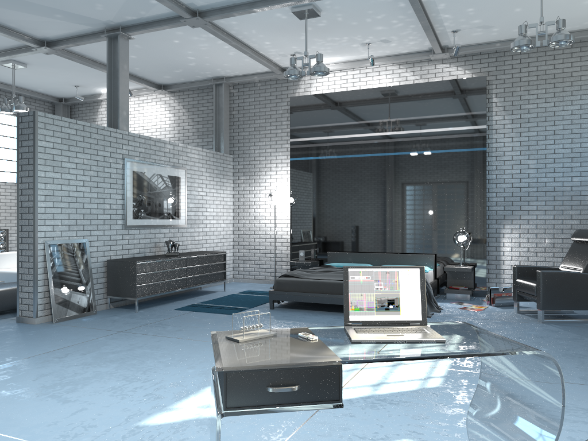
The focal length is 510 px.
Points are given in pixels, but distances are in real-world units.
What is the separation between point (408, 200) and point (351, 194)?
100cm

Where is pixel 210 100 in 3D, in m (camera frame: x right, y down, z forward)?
(-1.69, -2.42, 10.29)

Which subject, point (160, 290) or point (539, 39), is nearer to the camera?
point (160, 290)

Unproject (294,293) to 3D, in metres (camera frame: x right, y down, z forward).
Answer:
(0.00, 0.98, 6.79)

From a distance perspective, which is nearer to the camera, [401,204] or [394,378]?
[394,378]

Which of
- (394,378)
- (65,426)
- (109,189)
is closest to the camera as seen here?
(65,426)

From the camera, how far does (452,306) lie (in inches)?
282

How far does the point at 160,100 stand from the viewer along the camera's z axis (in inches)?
425

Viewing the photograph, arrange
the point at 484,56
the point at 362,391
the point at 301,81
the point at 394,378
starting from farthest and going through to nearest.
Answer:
the point at 301,81
the point at 484,56
the point at 394,378
the point at 362,391

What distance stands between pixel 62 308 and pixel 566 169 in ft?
24.0

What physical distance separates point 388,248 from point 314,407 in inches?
277

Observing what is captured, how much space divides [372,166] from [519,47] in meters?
3.39

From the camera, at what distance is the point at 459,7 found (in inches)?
262

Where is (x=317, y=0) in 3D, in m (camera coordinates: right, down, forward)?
(0.29, -2.66, 6.17)

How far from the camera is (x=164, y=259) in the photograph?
7241 millimetres

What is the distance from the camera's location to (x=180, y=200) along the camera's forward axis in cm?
848

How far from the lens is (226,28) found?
7402 millimetres

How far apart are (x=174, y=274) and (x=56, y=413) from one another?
4.31 metres

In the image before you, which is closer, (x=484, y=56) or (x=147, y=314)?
(x=147, y=314)

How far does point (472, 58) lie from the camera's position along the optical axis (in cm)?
825

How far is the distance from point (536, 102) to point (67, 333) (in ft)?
24.0

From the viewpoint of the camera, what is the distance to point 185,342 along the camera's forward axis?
507 cm

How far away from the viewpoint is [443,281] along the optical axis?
8.30 m
